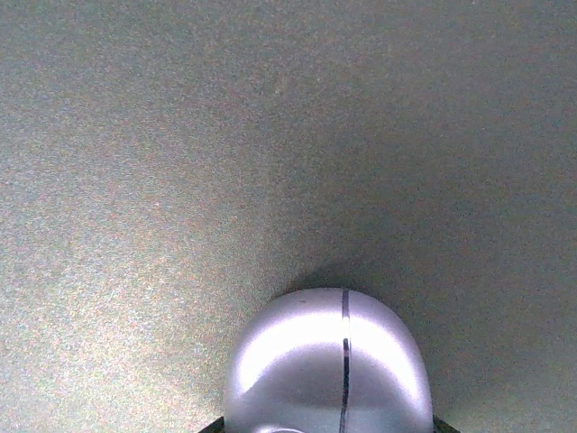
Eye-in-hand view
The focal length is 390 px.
Measure how far point (301, 403) and the shiny silver round charging case at (334, 361) are from each other.
A. 1.1 cm
B. 4.8 cm
C. 10.1 cm
D. 2.3 cm
A. 1.1 cm
Range to the shiny silver round charging case at (334, 361)?
A. 3.9 cm
B. 2.7 cm
C. 5.6 cm
D. 8.1 cm
D. 8.1 cm
the depth at point (467, 49)?
A. 9.3 cm
B. 4.7 cm
C. 18.4 cm
A. 9.3 cm
I want to know how far point (550, 48) is from the camera.
A. 44.0 cm
B. 9.2 cm
C. 26.1 cm
D. 15.4 cm
B. 9.2 cm
